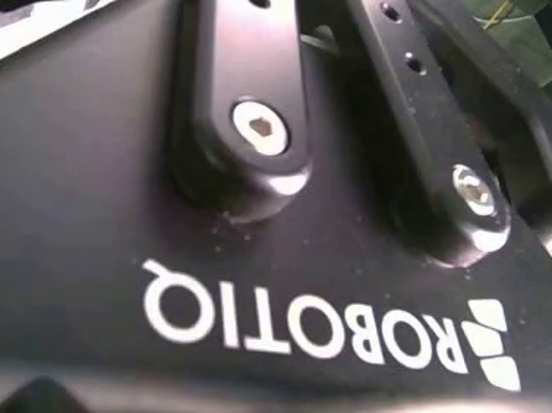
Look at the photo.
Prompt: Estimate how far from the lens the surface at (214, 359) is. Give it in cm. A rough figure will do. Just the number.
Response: 6

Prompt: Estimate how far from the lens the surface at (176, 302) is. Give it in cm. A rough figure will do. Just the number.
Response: 6

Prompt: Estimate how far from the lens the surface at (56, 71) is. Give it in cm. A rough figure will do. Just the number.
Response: 7

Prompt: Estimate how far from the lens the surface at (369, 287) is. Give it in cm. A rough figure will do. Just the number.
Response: 8

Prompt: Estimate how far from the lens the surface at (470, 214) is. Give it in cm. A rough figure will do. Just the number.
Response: 9

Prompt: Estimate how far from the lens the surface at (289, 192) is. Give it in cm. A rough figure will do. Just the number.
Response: 7

